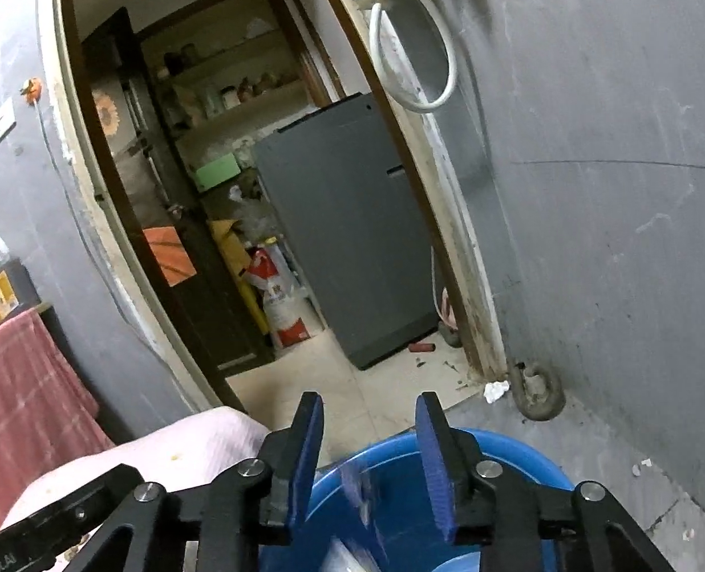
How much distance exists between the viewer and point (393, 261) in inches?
44.78

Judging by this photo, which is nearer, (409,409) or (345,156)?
(409,409)

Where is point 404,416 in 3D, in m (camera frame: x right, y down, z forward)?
(0.145, 0.367, 0.937)

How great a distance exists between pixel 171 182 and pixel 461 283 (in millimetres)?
1270

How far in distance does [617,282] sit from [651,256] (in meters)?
0.102

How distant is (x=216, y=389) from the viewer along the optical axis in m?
0.826

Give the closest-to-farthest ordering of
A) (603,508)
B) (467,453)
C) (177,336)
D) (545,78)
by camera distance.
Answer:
(603,508), (467,453), (545,78), (177,336)

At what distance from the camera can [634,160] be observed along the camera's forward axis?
33.4cm

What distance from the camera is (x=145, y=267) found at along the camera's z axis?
0.716 metres

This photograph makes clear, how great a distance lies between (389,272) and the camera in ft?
3.753

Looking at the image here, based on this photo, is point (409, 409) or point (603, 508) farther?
point (409, 409)

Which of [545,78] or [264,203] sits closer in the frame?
[545,78]

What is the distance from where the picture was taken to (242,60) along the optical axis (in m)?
1.650

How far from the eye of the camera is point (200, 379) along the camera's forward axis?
77.1cm

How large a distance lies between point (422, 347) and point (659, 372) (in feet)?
2.714

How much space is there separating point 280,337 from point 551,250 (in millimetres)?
1317

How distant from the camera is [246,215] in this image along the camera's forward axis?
1.625 m

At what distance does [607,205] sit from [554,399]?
49.9 centimetres

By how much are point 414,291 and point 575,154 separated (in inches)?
30.84

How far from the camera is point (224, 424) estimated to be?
308mm

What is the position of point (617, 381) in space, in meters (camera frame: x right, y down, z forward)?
(0.521, 0.178, 0.526)

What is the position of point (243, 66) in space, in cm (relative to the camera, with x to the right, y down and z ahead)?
(-62.7, -127.3, 166.3)

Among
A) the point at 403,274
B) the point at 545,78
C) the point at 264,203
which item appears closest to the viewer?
the point at 545,78
